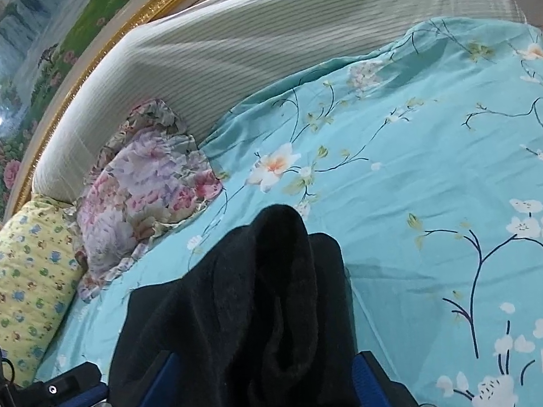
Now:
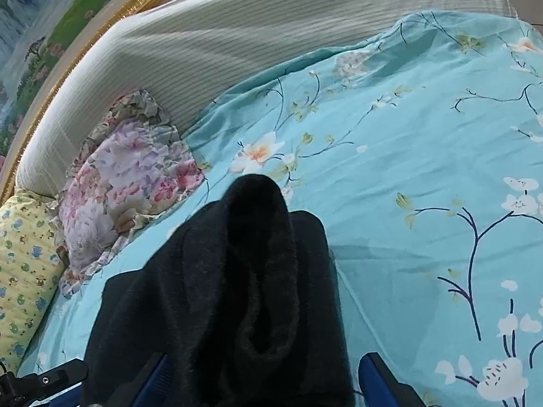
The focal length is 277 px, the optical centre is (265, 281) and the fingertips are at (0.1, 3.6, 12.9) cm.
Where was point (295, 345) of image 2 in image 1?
[314, 363]
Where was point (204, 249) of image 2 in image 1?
[234, 275]
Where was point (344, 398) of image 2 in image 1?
out of view
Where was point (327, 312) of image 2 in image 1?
[342, 330]
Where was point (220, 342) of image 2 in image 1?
[249, 359]
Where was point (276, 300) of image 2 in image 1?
[297, 322]
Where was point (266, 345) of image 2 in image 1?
[288, 362]
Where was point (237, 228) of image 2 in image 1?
[262, 254]
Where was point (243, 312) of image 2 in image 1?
[269, 334]
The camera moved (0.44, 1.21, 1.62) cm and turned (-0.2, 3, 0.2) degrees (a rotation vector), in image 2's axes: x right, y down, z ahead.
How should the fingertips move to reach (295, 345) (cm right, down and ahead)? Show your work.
Match in image 1: (314, 363)
Lens distortion: too large to triangulate
Estimated depth: about 12.5 cm
Right of the camera = (x - centre x) * depth / focal length = (295 - 265) * 12.5 / 277 = 1.4 cm
Down from the camera = (y - centre y) * depth / focal length = (345 - 281) * 12.5 / 277 = 2.9 cm
Offset = (right, down, depth) - fingertips = (1.4, 2.9, 12.5) - (0.1, 3.6, 12.9) = (1.3, -0.7, -0.4) cm
Between the fingers? yes
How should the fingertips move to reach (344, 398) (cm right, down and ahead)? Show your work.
Match in image 1: out of view, so can't triangulate
Estimated depth: about 12.0 cm
Right of the camera: about 3.8 cm
Down from the camera: about 5.6 cm
Offset = (right, down, depth) - fingertips = (3.8, 5.6, 12.0) - (0.1, 3.6, 12.9) = (3.7, 2.0, -0.9) cm
Between the fingers? maybe
